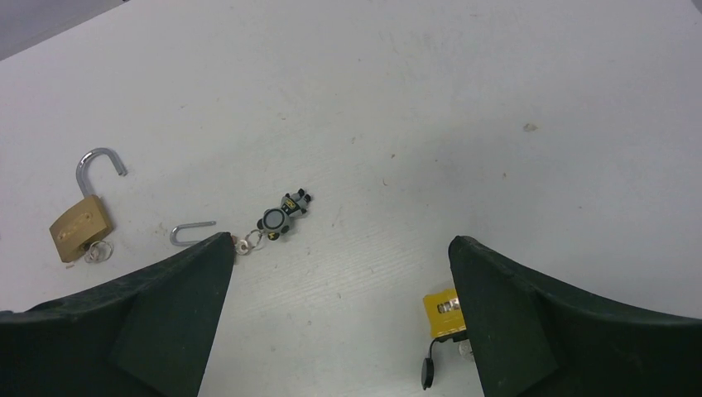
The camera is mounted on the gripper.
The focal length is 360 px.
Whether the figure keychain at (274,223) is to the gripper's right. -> No.
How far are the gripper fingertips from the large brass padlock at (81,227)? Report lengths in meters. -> Looks like 0.399m.
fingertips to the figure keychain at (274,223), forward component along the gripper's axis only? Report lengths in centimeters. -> Around 12.5cm forward.
